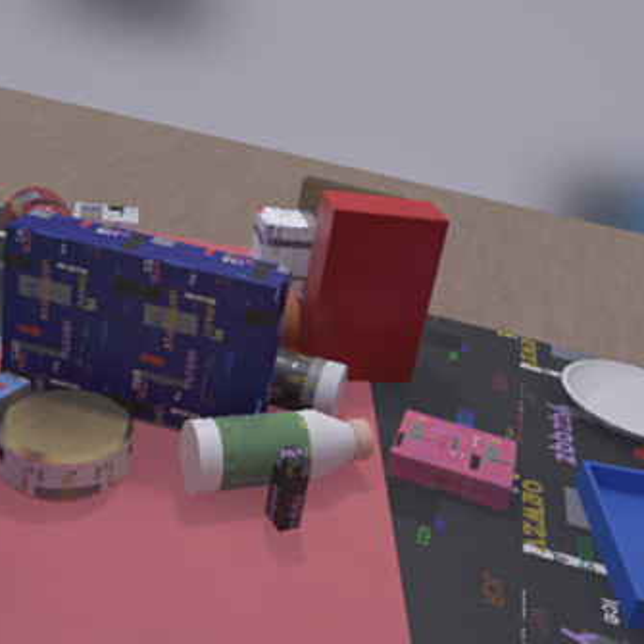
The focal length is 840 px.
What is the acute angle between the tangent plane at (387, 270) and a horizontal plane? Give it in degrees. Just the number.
90

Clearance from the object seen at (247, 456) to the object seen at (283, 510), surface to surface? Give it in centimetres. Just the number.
1.0

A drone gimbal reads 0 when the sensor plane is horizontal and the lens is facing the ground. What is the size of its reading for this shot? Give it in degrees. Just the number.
65

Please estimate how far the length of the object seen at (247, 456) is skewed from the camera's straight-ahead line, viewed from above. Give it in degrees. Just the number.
62

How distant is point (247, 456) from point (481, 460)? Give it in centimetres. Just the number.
18.3

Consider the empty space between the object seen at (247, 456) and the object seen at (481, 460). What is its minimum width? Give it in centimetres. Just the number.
1.7

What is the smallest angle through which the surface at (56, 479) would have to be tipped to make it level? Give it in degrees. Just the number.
90

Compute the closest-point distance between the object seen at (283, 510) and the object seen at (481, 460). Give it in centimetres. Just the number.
9.1

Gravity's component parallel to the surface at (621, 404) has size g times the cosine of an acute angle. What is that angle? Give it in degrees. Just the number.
90

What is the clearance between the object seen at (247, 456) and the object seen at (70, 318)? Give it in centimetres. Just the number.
0.8

